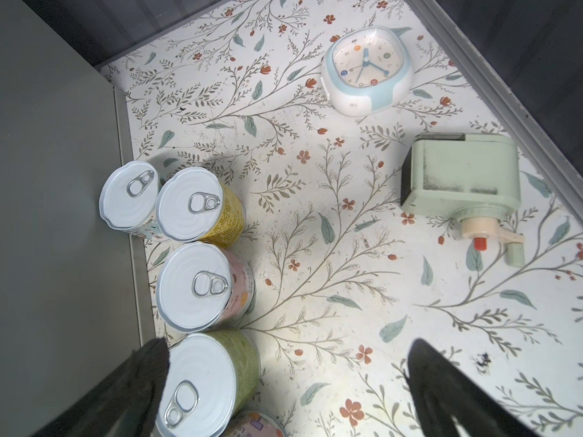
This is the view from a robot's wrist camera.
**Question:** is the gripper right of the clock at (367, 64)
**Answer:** no

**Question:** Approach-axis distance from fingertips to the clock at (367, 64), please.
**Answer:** Around 26.7 cm forward.

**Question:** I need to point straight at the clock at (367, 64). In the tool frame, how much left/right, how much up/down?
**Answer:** Go 9.7 cm right and 10.4 cm up.

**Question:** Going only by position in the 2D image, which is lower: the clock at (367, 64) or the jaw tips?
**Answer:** In the 2D image, the jaw tips appear lower than the clock at (367, 64).

